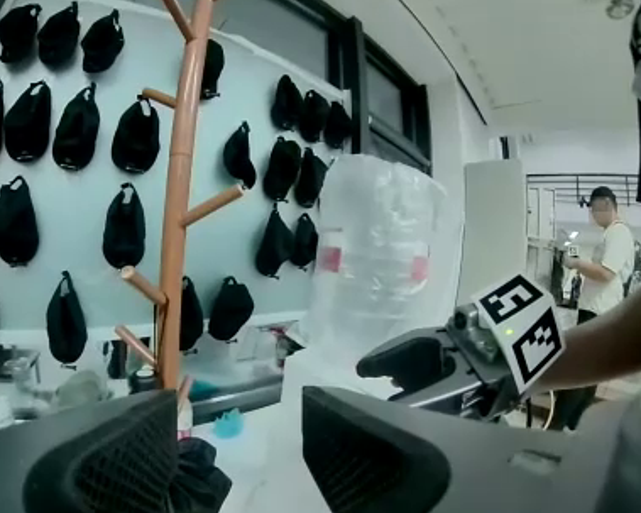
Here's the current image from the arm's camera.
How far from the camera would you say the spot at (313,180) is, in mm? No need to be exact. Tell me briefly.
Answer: 1144 millimeters or so.
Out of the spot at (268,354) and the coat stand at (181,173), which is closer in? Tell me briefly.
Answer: Closer: the coat stand at (181,173)
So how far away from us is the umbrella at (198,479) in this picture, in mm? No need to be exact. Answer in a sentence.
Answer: It's roughly 269 millimeters from the lens.
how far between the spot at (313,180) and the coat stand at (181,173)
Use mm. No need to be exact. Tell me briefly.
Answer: About 895 millimeters apart.
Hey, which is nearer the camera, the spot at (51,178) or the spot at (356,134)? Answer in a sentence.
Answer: It looks like the spot at (51,178) is nearer.
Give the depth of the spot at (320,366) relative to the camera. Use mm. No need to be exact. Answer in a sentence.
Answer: The depth is 585 millimeters.
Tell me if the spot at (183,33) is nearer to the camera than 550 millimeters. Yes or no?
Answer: yes
